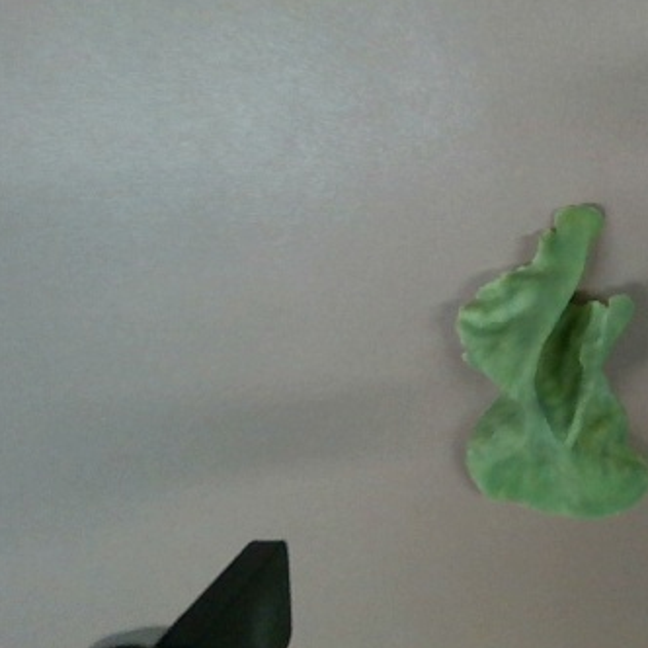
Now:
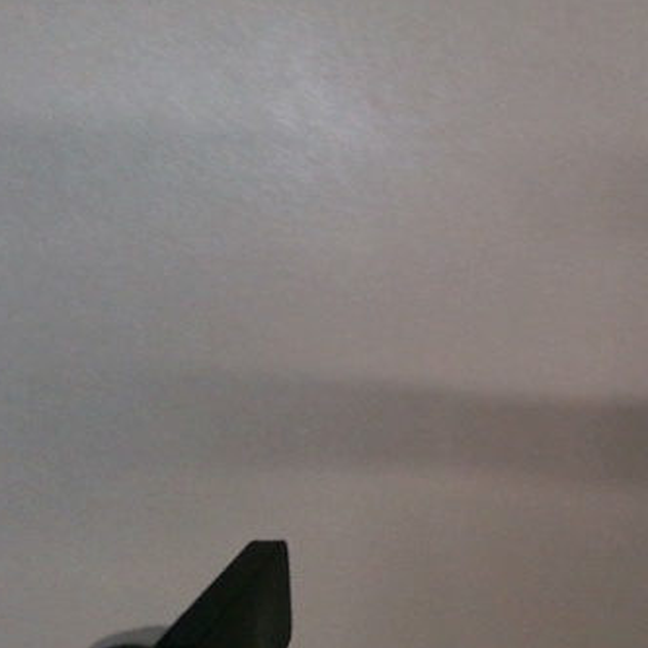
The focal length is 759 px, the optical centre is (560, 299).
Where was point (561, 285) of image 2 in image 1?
out of view
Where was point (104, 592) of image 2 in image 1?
[321, 524]
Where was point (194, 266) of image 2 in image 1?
[348, 228]
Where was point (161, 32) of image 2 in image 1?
[283, 28]
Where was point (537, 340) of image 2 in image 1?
out of view
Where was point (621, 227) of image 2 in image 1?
out of view
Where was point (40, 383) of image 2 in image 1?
[233, 357]
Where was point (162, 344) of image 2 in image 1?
[333, 301]
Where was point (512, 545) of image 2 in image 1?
out of view
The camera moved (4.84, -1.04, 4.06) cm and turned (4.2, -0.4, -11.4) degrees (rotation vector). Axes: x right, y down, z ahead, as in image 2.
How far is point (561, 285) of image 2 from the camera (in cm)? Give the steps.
Same point in image 1: out of view, so can't triangulate
Depth by eye ≈ 25.2 cm
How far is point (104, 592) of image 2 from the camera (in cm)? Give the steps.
Same point in image 1: (321, 524)
Lens distortion: small
With the camera's turn undone = (321, 524) rotated by (-4.2, 0.4, 11.4) degrees = (275, 532)
Parallax in x = 275 − 104 = 171 px
Pixels from centre = 275 − 560 = -285 px
Depth = (focal length × move right − pixels from centre × move ahead) / parallax = (759 × 4.84 − (-285) × 4.06) / 171 = (3673.56 − (-1157.1)) / 171 = 4830.66 / 171 = 28.2 cm
